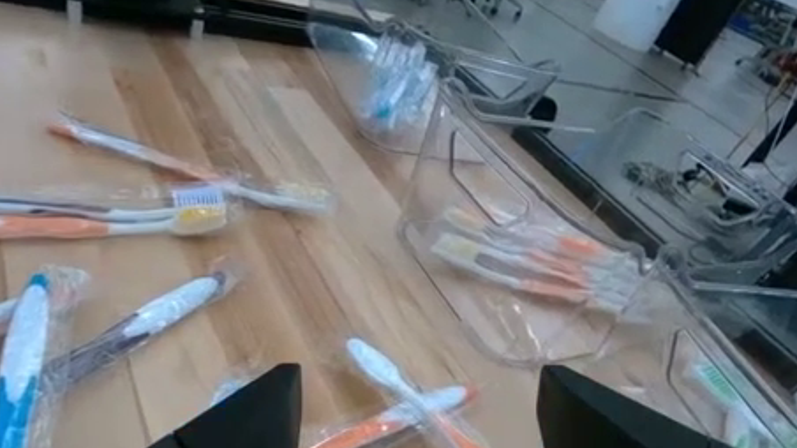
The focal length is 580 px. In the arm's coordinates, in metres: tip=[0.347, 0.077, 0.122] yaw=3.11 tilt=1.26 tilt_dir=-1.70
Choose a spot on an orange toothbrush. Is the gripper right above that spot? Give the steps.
Orange toothbrush: at (385, 433)
Where the gripper would land: below the picture
Error right in the picture ≈ 0.041 m
Error up in the picture ≈ 0.097 m
Picture right, in the arm's axes = (cos(yaw), sin(yaw)) = (cos(3.11), sin(3.11)) = (-1.000, 0.032)
Picture up, in the arm's axes = (-sin(yaw), cos(yaw)) = (-0.032, -1.000)
Move = error right × picture right + error up × picture up = 0.041 × (-1.000, 0.032) + 0.097 × (-0.032, -1.000) = (-0.044, -0.096) m
New position = tip + move = (0.347, 0.077) + (-0.044, -0.096) = (0.303, -0.019) m
Length of the move = √((-0.044)² + (-0.096)²) = 0.106 m
Lined up (within 0.02 m)? 0.106 ≥ 0.02, so no
